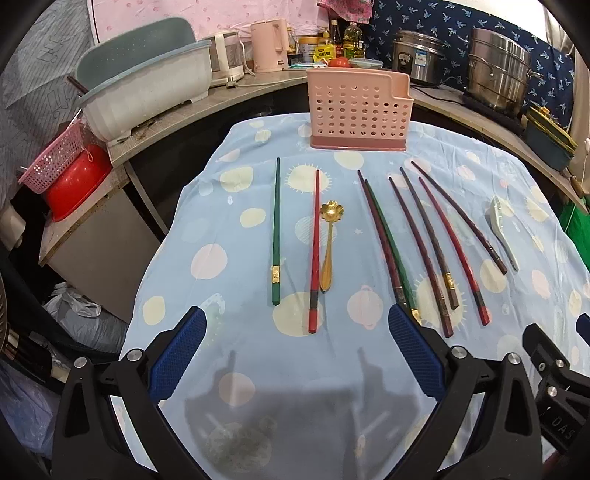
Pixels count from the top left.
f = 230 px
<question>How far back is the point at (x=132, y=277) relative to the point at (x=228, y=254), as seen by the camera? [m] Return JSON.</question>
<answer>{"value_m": 0.334}</answer>
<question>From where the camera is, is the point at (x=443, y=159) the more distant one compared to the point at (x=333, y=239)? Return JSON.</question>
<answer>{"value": true}</answer>
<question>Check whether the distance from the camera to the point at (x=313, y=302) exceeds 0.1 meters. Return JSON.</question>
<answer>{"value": true}</answer>
